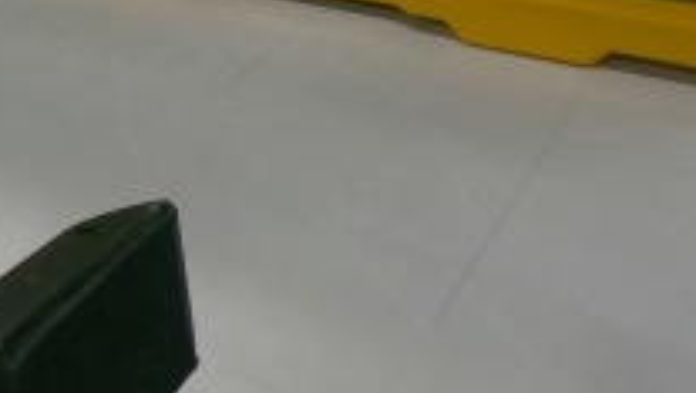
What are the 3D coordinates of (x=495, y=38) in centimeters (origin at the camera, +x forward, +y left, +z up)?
(26.2, -5.4, 5.8)

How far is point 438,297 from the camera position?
0.596 feet

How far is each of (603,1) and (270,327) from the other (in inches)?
5.93

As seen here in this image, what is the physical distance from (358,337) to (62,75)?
0.583 ft

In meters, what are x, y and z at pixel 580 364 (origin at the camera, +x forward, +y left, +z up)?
(0.159, -0.053, -0.038)

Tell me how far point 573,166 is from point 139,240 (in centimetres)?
15.5

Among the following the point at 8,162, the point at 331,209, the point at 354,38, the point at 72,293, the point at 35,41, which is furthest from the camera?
the point at 35,41

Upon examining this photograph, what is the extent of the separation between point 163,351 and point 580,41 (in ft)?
0.645

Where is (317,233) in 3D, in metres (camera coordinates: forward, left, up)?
(0.206, 0.007, -0.010)

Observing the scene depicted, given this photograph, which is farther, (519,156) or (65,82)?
(65,82)

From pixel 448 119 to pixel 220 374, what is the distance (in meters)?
0.111

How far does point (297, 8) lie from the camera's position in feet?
1.021

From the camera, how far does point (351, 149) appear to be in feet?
0.765

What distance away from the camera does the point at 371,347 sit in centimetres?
17.3

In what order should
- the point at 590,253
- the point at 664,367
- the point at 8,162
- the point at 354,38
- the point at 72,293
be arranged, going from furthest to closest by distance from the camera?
the point at 354,38, the point at 8,162, the point at 590,253, the point at 664,367, the point at 72,293

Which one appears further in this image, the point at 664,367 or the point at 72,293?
the point at 664,367

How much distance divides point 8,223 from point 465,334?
0.140 meters

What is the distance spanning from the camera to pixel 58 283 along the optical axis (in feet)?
0.250

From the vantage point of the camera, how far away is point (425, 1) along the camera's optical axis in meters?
0.271

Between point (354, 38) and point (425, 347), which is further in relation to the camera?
point (354, 38)

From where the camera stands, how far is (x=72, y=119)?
0.269m

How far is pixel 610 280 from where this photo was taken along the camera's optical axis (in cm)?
17.6

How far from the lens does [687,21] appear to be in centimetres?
21.9
